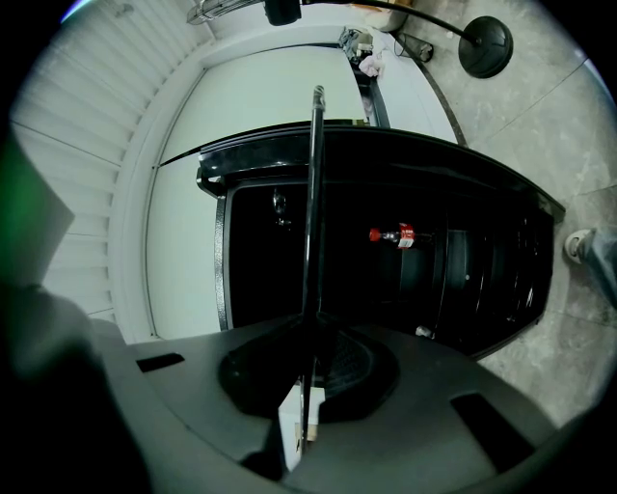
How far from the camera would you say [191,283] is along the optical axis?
34.47 inches

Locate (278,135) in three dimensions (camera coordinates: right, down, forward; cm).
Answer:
(-4.0, -13.1, 15.0)

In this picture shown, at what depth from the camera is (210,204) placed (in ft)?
2.815

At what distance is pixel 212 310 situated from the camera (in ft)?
2.783

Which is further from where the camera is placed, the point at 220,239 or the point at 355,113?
the point at 355,113

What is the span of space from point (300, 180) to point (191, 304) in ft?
4.104

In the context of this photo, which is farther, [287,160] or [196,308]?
[196,308]

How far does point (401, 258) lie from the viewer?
0.467m

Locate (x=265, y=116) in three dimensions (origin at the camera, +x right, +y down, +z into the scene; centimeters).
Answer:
(-33.1, -92.5, 82.6)

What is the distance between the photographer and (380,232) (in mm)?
319

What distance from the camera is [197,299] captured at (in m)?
0.869

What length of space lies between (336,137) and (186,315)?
145.3 cm

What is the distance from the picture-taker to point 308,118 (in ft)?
2.554

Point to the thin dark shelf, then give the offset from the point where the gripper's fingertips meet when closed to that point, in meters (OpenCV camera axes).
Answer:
(416,275), offset (0.391, 0.060, 0.351)

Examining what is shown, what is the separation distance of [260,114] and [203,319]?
1579 mm

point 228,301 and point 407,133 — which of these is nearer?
point 407,133

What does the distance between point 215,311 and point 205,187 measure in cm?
98.4

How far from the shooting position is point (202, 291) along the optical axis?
859 millimetres
